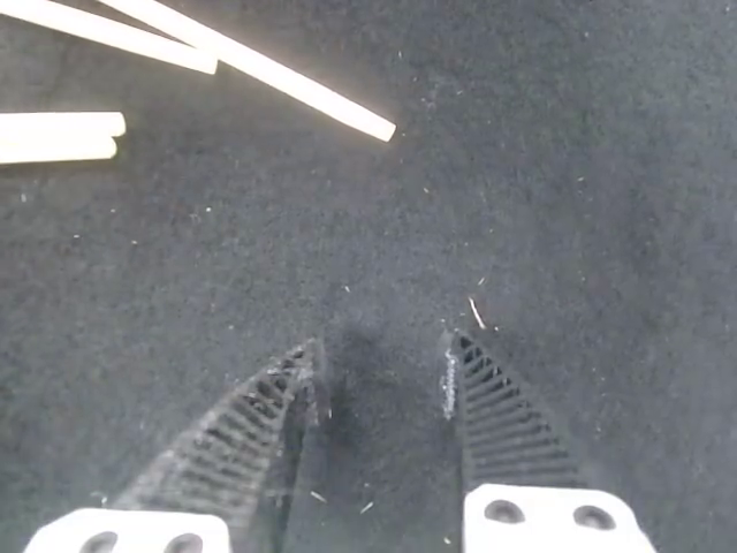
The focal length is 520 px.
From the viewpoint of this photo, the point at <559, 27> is 15 centimetres away.
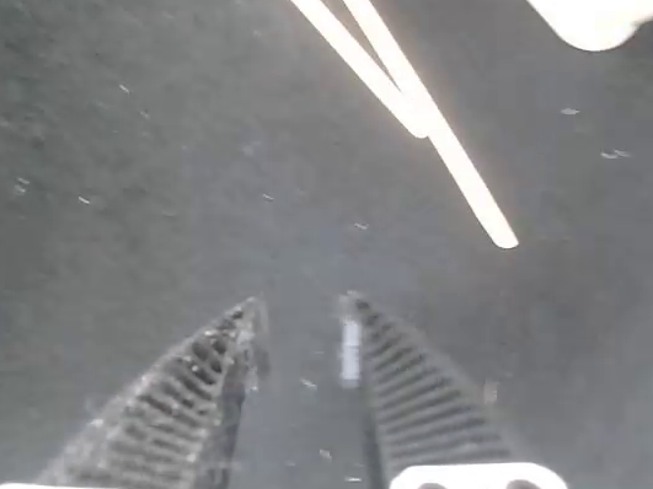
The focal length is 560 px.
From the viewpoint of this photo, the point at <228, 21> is 17 centimetres away.
